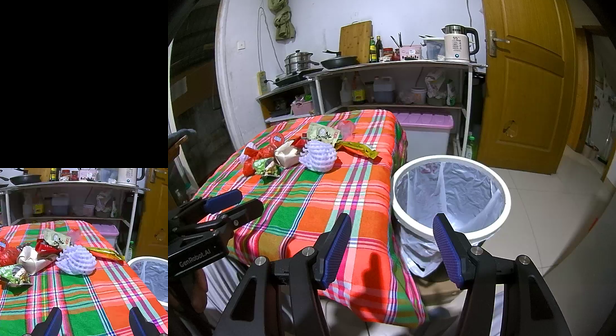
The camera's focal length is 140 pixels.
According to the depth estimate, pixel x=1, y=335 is 141 mm from the camera.
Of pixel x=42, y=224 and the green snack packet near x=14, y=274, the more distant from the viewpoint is pixel x=42, y=224.
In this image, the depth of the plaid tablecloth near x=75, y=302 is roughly 208 mm.
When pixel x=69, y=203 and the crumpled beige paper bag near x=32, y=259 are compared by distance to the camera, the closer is the crumpled beige paper bag near x=32, y=259.
